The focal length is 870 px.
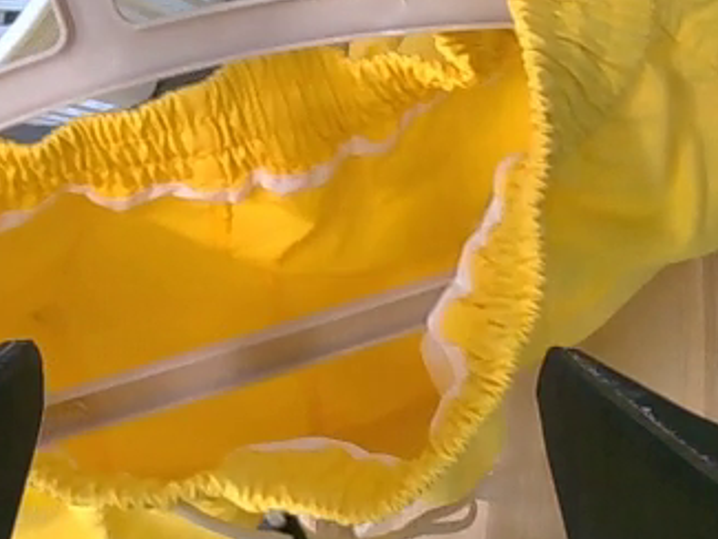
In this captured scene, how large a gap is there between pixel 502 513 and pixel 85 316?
0.275 meters

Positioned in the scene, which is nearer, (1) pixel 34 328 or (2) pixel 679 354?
(1) pixel 34 328

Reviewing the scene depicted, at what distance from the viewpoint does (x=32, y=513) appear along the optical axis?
310 millimetres

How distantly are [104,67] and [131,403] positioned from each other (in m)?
0.104

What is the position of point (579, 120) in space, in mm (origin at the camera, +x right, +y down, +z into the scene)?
(61, -42, 246)

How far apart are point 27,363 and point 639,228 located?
0.211 meters

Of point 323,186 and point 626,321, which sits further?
point 626,321

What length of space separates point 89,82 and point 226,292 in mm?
103

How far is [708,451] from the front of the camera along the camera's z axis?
9.8cm

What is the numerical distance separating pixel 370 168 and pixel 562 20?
94 mm

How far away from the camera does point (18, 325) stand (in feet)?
0.946

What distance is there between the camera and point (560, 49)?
232 millimetres

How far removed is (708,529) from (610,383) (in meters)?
0.034

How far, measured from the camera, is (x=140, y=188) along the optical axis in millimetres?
300

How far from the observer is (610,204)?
0.916 ft

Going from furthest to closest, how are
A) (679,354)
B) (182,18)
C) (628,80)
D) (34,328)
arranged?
1. (679,354)
2. (34,328)
3. (628,80)
4. (182,18)

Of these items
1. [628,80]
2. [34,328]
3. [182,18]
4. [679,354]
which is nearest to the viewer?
[182,18]

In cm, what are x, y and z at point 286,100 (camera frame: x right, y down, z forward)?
(-2.5, -5.8, 29.4)

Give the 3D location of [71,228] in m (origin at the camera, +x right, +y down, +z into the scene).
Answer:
(-0.101, -0.014, 0.297)

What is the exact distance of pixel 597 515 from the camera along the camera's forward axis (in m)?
0.122

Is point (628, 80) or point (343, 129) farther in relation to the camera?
point (343, 129)

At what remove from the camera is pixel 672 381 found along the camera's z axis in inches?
17.24

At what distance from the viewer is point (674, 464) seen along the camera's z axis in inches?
3.84
